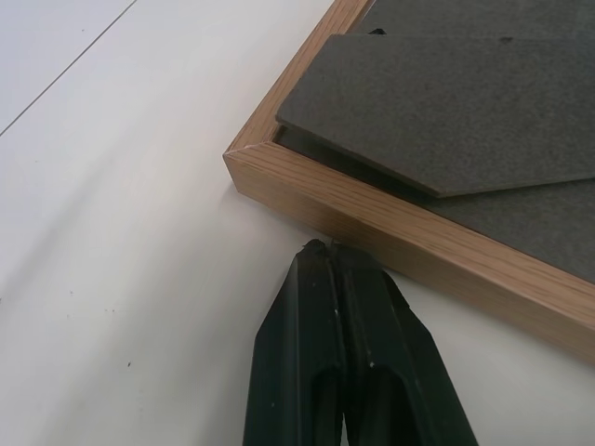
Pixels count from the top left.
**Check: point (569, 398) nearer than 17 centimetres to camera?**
Yes.

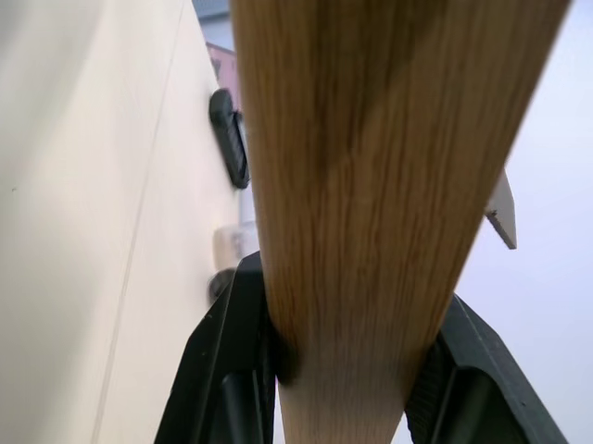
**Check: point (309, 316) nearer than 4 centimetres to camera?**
No.

